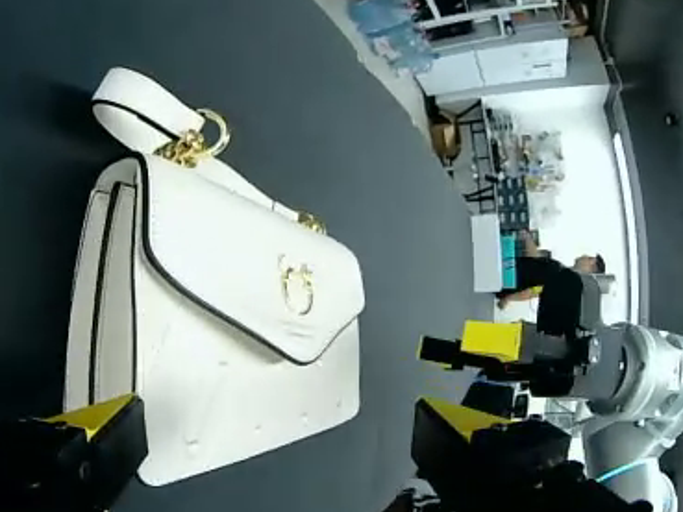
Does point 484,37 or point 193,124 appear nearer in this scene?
point 193,124

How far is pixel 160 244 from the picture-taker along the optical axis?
0.139 meters

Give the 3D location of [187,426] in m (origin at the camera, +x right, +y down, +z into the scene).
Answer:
(-0.061, 0.071, 0.142)

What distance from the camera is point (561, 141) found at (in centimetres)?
486.1

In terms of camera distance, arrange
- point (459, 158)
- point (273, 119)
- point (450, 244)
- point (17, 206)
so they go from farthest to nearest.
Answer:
point (459, 158)
point (450, 244)
point (273, 119)
point (17, 206)

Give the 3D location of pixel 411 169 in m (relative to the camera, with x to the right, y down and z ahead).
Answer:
(0.132, -0.159, 0.704)

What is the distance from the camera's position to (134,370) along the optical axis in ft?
0.408

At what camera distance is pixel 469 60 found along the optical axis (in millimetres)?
3976

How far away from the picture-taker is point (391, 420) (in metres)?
0.539

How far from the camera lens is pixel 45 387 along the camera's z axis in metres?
0.130

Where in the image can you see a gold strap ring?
(195, 141)

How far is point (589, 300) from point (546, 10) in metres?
4.585

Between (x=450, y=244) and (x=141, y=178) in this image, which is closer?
(x=141, y=178)

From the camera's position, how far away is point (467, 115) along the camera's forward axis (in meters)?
5.193

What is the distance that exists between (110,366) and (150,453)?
38 mm

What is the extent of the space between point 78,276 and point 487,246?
1604mm

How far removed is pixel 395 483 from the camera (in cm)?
56.6

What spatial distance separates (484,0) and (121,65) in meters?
4.315
